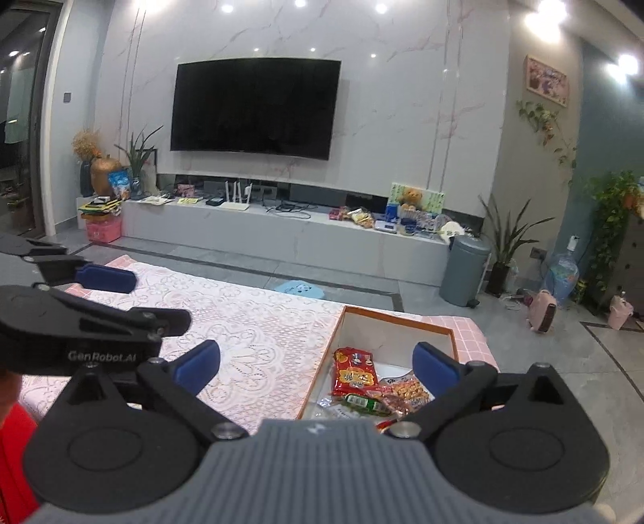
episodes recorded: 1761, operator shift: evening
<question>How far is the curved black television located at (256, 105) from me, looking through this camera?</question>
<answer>Estimated at 5.8 feet.</answer>
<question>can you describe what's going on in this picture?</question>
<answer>a black gripper is held over a cloth-covered surface with an open box of snack packets, in a living room with a tv on a marble-look wall.</answer>
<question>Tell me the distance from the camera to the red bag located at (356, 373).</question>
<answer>Around 1.6 feet.</answer>
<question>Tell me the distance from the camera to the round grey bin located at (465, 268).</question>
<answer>The depth is 5.3 feet.</answer>
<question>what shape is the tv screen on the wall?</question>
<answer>a wide rectangle</answer>
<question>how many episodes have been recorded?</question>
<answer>1761 episodes have been recorded.</answer>
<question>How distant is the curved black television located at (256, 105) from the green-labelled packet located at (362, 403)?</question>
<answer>Approximately 6.4 feet.</answer>
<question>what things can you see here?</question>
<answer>there's a tv, a white router, potted plants, a grey bin, a big water bottle, a patterned cloth, an open box of packets and a black gripper.</answer>
